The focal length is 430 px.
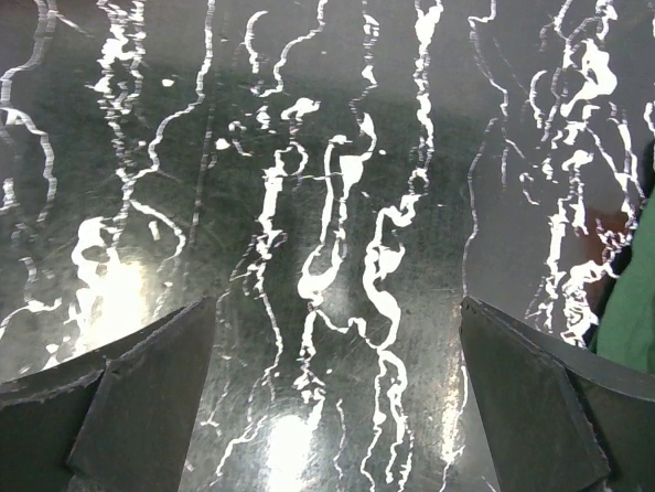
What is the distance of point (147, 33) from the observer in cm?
26.2

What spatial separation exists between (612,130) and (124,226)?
1.070 ft

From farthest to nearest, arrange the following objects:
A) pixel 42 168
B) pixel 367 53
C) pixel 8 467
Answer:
pixel 367 53, pixel 42 168, pixel 8 467

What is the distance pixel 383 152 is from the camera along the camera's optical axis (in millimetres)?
274

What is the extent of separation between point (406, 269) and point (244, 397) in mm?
125

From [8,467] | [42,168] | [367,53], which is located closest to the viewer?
[8,467]

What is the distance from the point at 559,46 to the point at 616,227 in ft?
0.428

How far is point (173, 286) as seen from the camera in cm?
25.5

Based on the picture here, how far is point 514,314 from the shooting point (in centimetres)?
27.8

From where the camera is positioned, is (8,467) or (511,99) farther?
(511,99)

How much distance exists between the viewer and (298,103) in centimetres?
26.9

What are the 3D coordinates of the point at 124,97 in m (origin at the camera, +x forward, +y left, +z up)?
(0.258, 0.120, 0.088)

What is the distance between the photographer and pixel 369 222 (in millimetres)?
270

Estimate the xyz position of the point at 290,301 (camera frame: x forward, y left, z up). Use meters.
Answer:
(0.262, 0.022, -0.034)

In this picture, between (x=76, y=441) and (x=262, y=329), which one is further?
(x=262, y=329)

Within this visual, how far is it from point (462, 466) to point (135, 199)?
260 mm

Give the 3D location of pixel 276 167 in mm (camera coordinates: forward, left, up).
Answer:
(266, 31, 48)

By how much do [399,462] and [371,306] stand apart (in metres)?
0.099

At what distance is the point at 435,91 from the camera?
0.280 m

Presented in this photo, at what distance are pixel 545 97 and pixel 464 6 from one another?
0.268ft

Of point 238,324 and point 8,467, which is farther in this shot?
point 238,324

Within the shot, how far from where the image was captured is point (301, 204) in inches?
10.48

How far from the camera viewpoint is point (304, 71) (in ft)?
0.889
